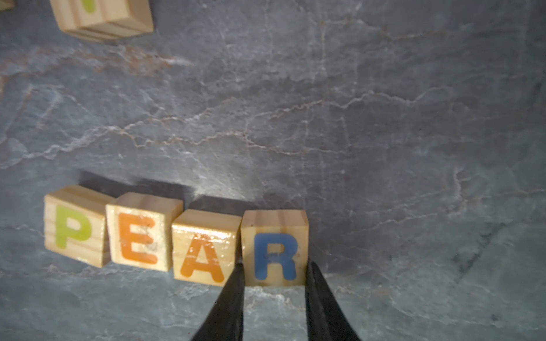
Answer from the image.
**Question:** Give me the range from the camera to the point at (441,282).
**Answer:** The depth is 4.0 in.

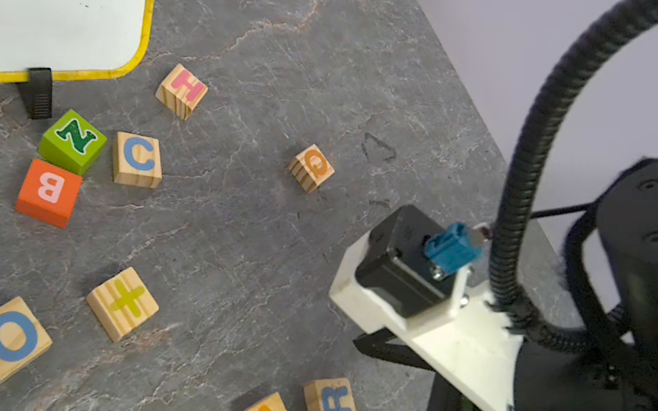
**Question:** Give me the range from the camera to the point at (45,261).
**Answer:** The depth is 10.5 in.

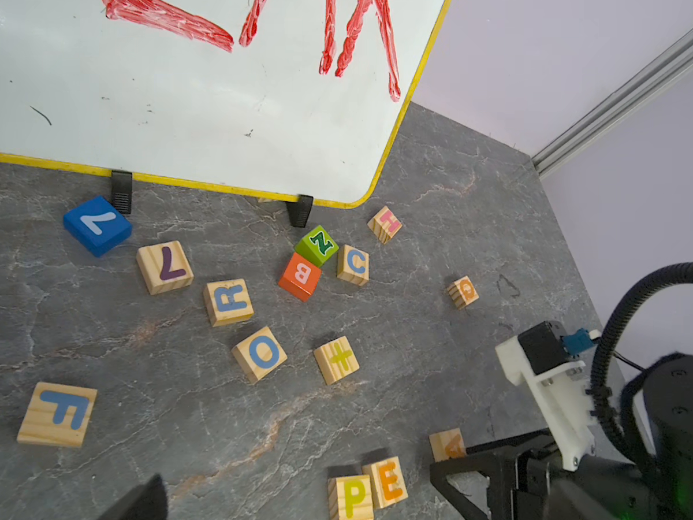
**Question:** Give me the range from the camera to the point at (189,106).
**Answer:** The depth is 11.5 in.

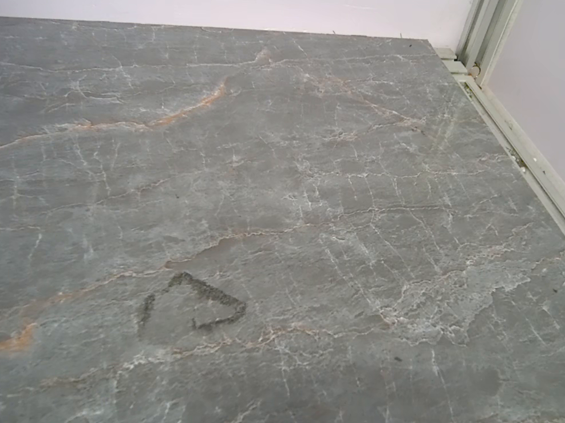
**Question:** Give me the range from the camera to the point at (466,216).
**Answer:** The depth is 9.4 in.

